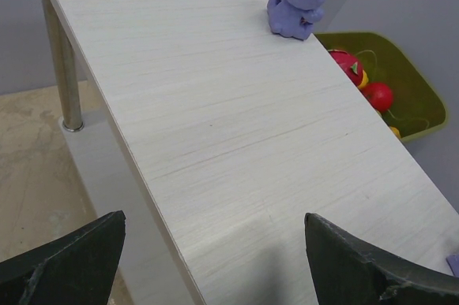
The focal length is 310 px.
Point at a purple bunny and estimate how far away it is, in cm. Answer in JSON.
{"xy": [294, 9], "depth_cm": 24.4}
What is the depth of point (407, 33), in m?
0.733
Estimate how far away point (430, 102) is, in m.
0.677
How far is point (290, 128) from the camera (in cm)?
21.1
